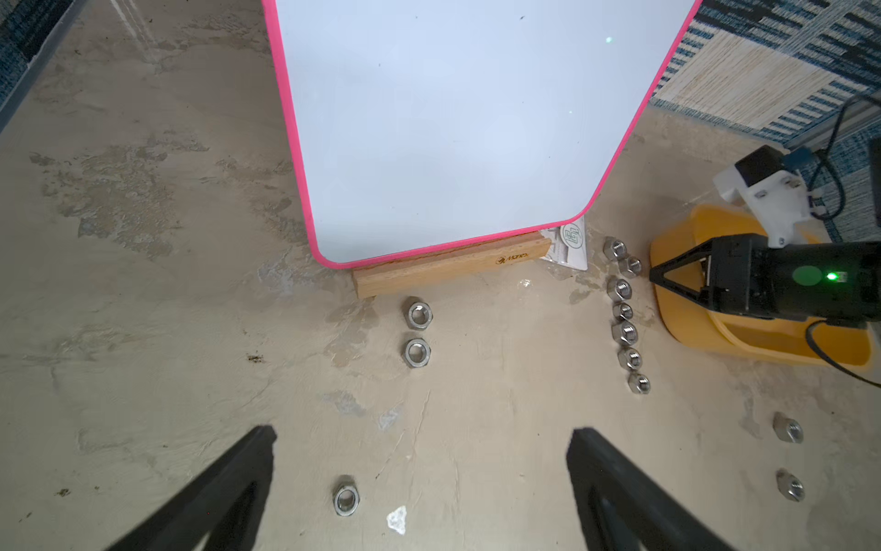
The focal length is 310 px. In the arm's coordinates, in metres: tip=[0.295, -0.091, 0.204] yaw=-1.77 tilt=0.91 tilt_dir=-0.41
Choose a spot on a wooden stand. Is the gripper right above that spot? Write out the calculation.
Wooden stand: pixel (387, 278)
Spot straight below the gripper: (371, 424)
Offset right in the picture ≈ -0.002 m
Offset up in the picture ≈ 0.100 m
Picture right, in the arm's axes = (cos(yaw), sin(yaw)) = (cos(-1.77), sin(-1.77)) = (-0.198, -0.980)
Picture up, in the arm's axes = (-sin(yaw), cos(yaw)) = (0.980, -0.198)
Move = offset right × picture right + offset up × picture up = -0.002 × (-0.198, -0.980) + 0.100 × (0.980, -0.198) = (0.098, -0.018) m
Goal = tip + move = (0.295, -0.091) + (0.098, -0.018) = (0.393, -0.109) m
Length of the move = √(0.098² + (-0.018)²) = 0.100 m
Lined up (within 0.02 m)? 0.100 ≥ 0.02, so no
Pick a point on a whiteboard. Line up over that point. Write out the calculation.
Whiteboard: pixel (463, 109)
Spot straight below the gripper: (371, 424)
Offset right in the picture ≈ 0.030 m
Offset up in the picture ≈ 0.174 m
Picture right, in the arm's axes = (cos(yaw), sin(yaw)) = (cos(-1.77), sin(-1.77)) = (-0.198, -0.980)
Picture up, in the arm's axes = (-sin(yaw), cos(yaw)) = (0.980, -0.198)
Move = offset right × picture right + offset up × picture up = 0.030 × (-0.198, -0.980) + 0.174 × (0.980, -0.198) = (0.165, -0.064) m
Goal = tip + move = (0.295, -0.091) + (0.165, -0.064) = (0.460, -0.155) m
Length of the move = √(0.165² + (-0.064)²) = 0.177 m
Lined up already (within 0.02 m)? 0.177 ≥ 0.02, so no
